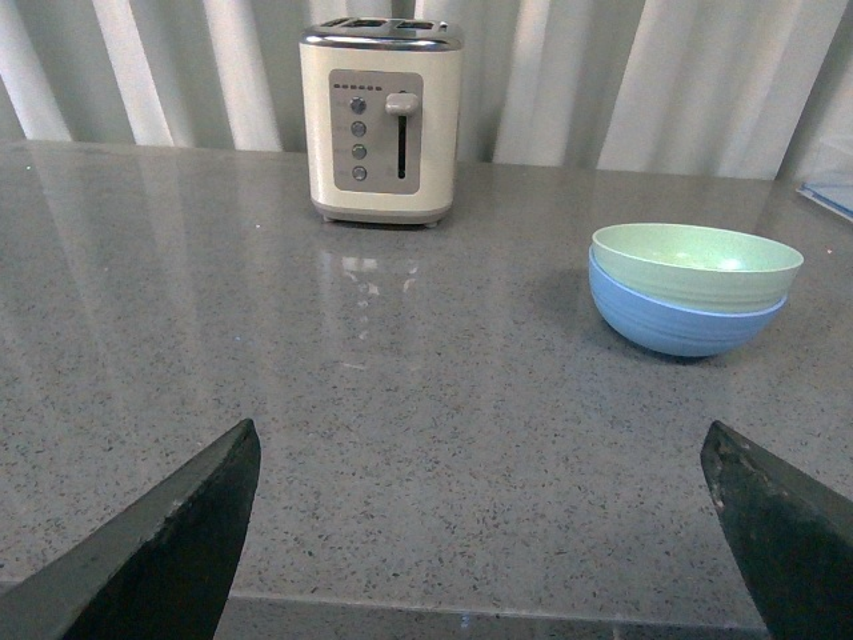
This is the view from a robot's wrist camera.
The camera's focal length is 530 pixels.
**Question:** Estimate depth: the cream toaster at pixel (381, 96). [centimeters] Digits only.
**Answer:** 47.5

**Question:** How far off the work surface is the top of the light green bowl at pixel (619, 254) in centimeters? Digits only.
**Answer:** 8.4

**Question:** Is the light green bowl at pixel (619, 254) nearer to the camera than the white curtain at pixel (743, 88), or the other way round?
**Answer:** light green bowl

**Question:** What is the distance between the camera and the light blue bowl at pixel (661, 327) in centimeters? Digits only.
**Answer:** 34.9

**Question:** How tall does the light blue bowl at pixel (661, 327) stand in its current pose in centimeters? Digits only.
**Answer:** 5.0

